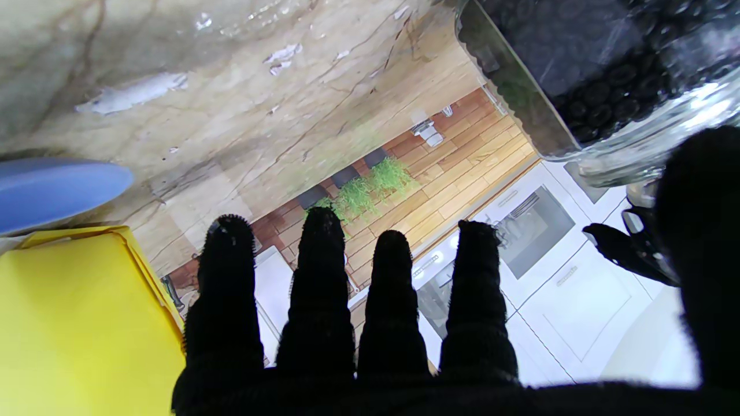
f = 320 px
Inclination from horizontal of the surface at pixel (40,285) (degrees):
89
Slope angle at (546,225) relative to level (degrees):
86
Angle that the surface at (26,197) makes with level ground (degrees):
16
